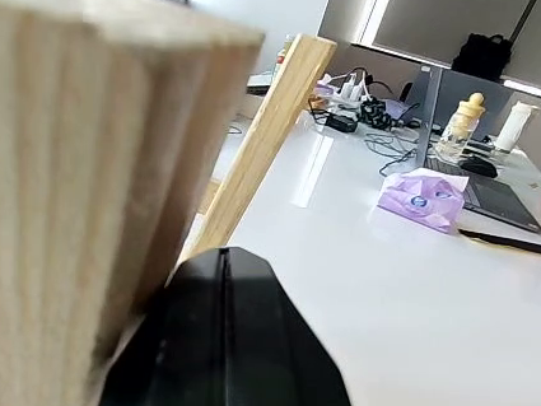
(1) Work out how far the purple pack at column 421, row 195 is from the surface at column 470, row 234. [cm]
Solution: 11.5
(2) Out of the surface at column 182, row 192 and the purple pack at column 421, row 195, which is closer in?
Solution: surface at column 182, row 192
(3) Depth to the surface at column 269, row 288, please. [cm]
Solution: 8.1
(4) I need the actual distance from the surface at column 158, row 215 to the surface at column 377, row 143, not the on-screen one. [cm]
Solution: 117.2
(5) Camera-to-surface at column 337, row 125 range (cm)?
Solution: 120.3
(6) Is the surface at column 527, row 270 more than 100 cm from where the picture was taken?
Solution: no
(7) Give me the range from the camera to the surface at column 470, row 234. [cm]
Solution: 70.0
(8) Is it the case that the surface at column 158, row 215 is closer to the camera than the surface at column 377, row 143?
Solution: yes
